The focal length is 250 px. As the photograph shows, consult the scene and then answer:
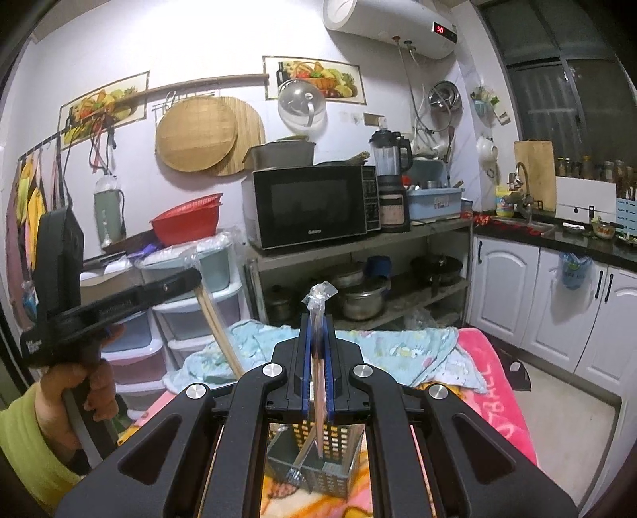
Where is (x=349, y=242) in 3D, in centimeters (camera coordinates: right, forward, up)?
(11.8, 86.7, 6.9)

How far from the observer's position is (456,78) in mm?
1105

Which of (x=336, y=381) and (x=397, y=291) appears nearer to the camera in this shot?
(x=336, y=381)

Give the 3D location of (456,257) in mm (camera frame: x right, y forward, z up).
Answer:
(848, 1304, 26)

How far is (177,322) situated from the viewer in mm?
761

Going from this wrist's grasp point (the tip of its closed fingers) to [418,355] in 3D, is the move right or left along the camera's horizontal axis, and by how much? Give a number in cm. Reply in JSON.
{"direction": "right", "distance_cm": 24.2}

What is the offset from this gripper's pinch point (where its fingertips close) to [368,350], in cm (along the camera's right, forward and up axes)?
(13.1, 45.2, -18.7)

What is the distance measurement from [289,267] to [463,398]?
0.95 m

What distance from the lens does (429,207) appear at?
1074 millimetres

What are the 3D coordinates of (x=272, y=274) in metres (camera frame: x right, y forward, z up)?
(-0.206, 1.148, -0.059)

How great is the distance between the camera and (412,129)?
1307 millimetres

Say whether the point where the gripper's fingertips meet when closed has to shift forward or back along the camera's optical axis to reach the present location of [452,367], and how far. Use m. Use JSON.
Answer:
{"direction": "forward", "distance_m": 0.329}

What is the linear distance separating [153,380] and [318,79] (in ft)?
5.35

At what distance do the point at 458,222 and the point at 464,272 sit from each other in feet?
1.12

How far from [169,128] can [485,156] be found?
1787mm

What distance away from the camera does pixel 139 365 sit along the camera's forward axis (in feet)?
2.32

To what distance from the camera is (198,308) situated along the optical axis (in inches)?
28.86

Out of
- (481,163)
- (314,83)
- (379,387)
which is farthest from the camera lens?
(481,163)

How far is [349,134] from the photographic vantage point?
46.27 inches

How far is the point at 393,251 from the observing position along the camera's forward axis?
140.7cm

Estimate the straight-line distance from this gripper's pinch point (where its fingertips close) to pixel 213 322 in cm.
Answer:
12.9

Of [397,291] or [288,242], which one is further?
[397,291]

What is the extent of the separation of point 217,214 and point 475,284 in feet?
4.54

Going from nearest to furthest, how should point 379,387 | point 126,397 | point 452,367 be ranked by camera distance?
point 379,387 < point 452,367 < point 126,397

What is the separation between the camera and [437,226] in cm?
102.5

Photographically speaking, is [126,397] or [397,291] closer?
[126,397]

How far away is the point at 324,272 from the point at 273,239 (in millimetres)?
433
